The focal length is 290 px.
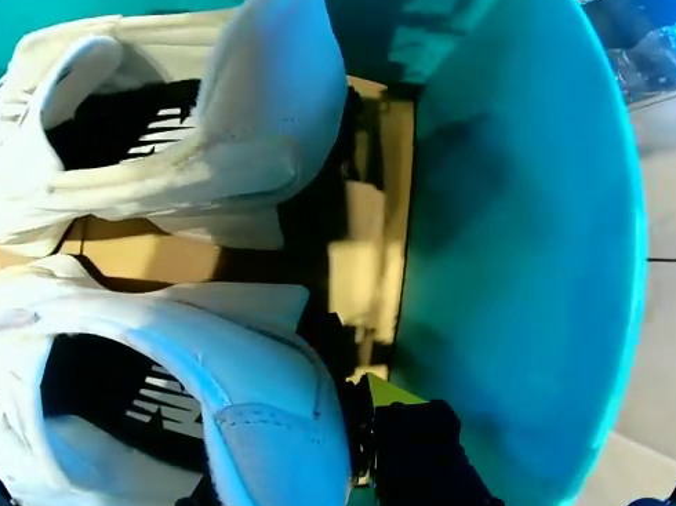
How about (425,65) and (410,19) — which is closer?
(410,19)

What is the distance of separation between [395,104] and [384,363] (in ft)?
0.545

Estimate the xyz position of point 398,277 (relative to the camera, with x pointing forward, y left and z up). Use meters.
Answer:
(0.169, -0.035, -0.015)

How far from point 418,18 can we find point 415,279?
140 mm

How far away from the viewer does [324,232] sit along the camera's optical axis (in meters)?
0.163

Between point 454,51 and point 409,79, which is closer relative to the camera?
point 454,51

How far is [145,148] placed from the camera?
0.351 feet

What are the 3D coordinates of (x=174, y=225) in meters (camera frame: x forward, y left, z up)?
(0.134, 0.084, 0.015)

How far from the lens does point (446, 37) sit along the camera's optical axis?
0.380 ft

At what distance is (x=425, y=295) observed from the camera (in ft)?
0.460

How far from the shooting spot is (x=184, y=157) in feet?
0.209

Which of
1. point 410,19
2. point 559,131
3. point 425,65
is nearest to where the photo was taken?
point 559,131

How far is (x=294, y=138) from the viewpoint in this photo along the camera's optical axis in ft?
0.235

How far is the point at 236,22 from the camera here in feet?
0.120

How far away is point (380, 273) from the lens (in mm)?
168

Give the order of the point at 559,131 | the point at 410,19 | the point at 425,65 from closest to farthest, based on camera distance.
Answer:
the point at 559,131 < the point at 410,19 < the point at 425,65

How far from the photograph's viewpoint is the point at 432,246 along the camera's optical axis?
14.0cm

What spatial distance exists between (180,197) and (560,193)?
112 mm

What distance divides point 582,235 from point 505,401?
0.180ft

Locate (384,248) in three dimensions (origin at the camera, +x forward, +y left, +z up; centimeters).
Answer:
(16.8, -2.7, 0.2)

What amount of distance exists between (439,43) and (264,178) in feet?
0.413

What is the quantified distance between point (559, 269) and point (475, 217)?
0.048m
